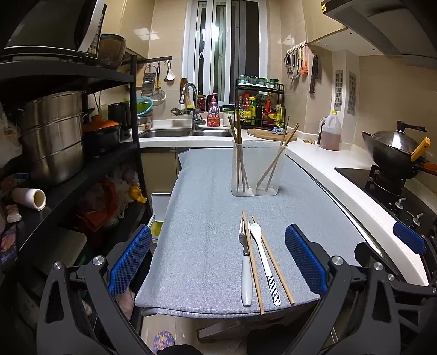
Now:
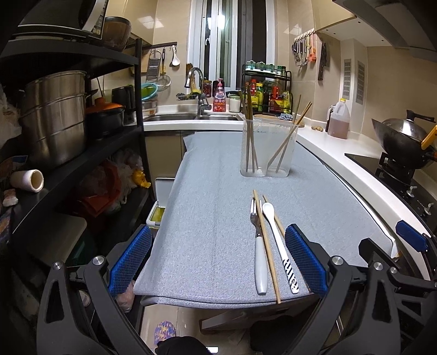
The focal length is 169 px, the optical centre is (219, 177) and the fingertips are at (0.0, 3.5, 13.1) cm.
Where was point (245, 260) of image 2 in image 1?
[233, 277]
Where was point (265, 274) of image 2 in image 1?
[250, 288]
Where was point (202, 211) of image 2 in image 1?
[195, 231]
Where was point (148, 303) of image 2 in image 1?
[147, 314]
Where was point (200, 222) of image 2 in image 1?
[193, 242]
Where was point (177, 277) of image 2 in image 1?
[173, 291]
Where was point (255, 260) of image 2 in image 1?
[242, 276]
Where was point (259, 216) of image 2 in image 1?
[246, 236]
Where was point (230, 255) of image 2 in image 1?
[220, 272]
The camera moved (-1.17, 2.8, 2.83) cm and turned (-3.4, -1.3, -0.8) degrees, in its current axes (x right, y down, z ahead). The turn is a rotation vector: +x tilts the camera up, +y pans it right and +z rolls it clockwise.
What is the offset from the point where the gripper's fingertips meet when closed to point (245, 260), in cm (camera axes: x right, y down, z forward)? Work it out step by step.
In image 1: (233, 277)
Lens distortion: too large to triangulate
Depth ≈ 22.2 cm
Right of the camera ≈ 3.9 cm
Down from the camera ≈ 12.1 cm
Offset = (right, down, depth) − fingertips = (3.9, 12.1, 22.2) − (0.0, 3.5, 13.1) = (3.9, 8.6, 9.1) cm
If I closed now, would that point be between the fingertips? no
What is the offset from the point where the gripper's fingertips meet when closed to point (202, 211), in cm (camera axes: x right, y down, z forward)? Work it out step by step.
In image 1: (195, 231)
Lens distortion: small
Corrected for the turn = (195, 231) rotated by (3.4, 1.3, 0.8) degrees = (199, 220)
Disparity in y = 220 − 211 = 9 px, too small to triangulate
Depth ≈ 31.8 cm
Right of the camera = (x − centre x) × depth ÷ focal length = (202 − 219) × 31.8 ÷ 169 = -3.2 cm
Down from the camera = (y − centre y) × depth ÷ focal length = (211 − 177) × 31.8 ÷ 169 = 6.4 cm
Offset = (right, down, depth) − fingertips = (-3.2, 6.4, 31.8) − (0.0, 3.5, 13.1) = (-3.2, 2.9, 18.7) cm
If I closed now, would that point be between the fingertips? no
